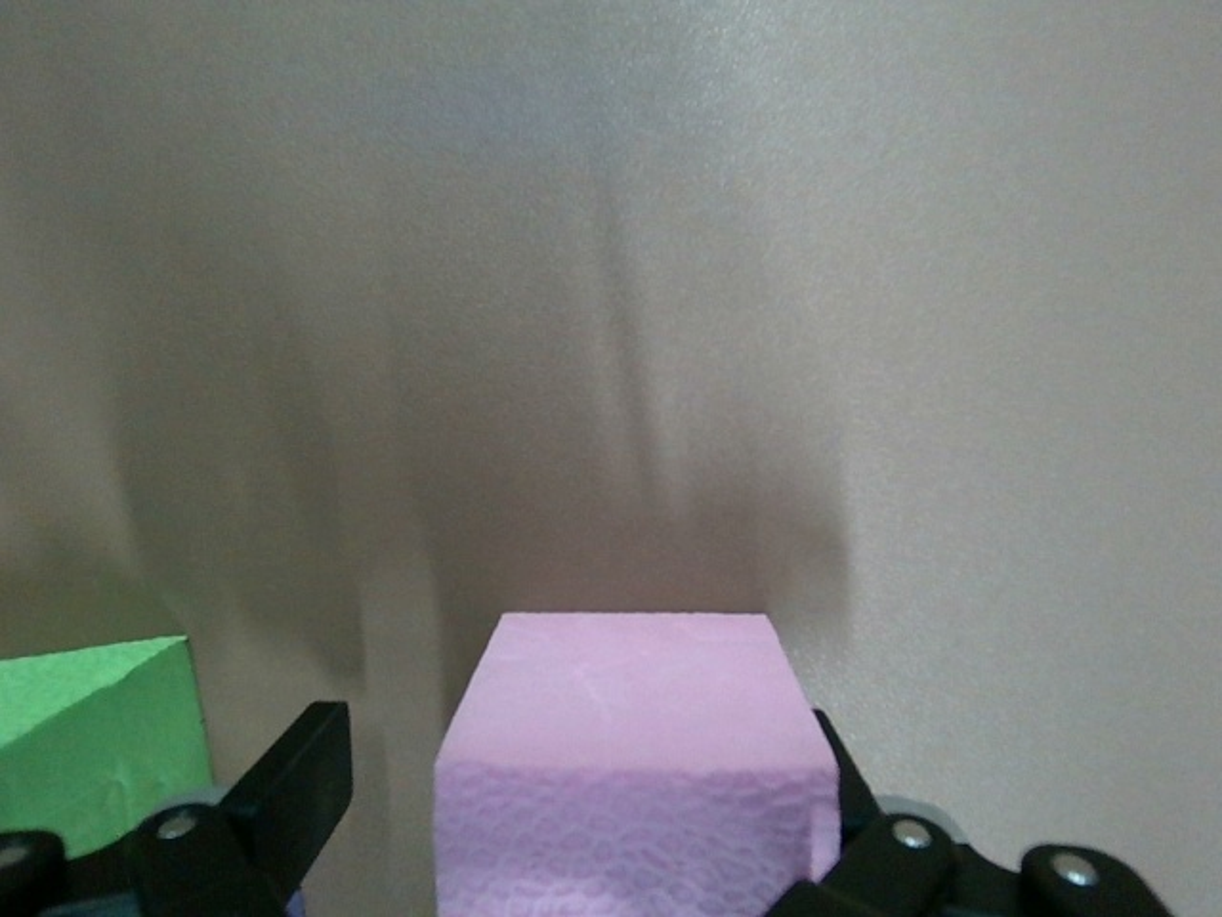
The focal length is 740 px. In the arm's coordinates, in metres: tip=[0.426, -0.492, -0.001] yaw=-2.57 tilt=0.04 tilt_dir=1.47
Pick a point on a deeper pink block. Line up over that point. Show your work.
Deeper pink block: at (638, 763)
Going straight down, the gripper lands at: (573, 731)
Offset right in the picture ≈ 0.016 m
Offset up in the picture ≈ 0.027 m, after correcting for the viewing angle (in raw pixels, the point is below the landing spot)
Picture right, in the arm's axes = (cos(yaw), sin(yaw)) = (cos(-2.57), sin(-2.57)) = (-0.841, -0.541)
Picture up, in the arm's axes = (-sin(yaw), cos(yaw)) = (0.541, -0.841)
Move = offset right × picture right + offset up × picture up = 0.016 × (-0.841, -0.541) + 0.027 × (0.541, -0.841) = (0.001, -0.031) m
Target = tip + move = (0.426, -0.492) + (0.001, -0.031) = (0.427, -0.523) m
Length of the move = √(0.001² + (-0.031)²) = 0.031 m
Lined up already (within 0.02 m)? 0.031 ≥ 0.02, so no
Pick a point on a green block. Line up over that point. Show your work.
Green block: at (104, 740)
Going straight down, the gripper lands at: (573, 731)
Offset right in the picture ≈ -0.090 m
Offset up in the picture ≈ 0.014 m
Picture right, in the arm's axes = (cos(yaw), sin(yaw)) = (cos(-2.57), sin(-2.57)) = (-0.841, -0.541)
Picture up, in the arm's axes = (-sin(yaw), cos(yaw)) = (0.541, -0.841)
Move = offset right × picture right + offset up × picture up = -0.090 × (-0.841, -0.541) + 0.014 × (0.541, -0.841) = (0.083, 0.037) m
Target = tip + move = (0.426, -0.492) + (0.083, 0.037) = (0.509, -0.455) m
Length of the move = √(0.083² + 0.037²) = 0.091 m
Lined up already (within 0.02 m)? 0.091 ≥ 0.02, so no
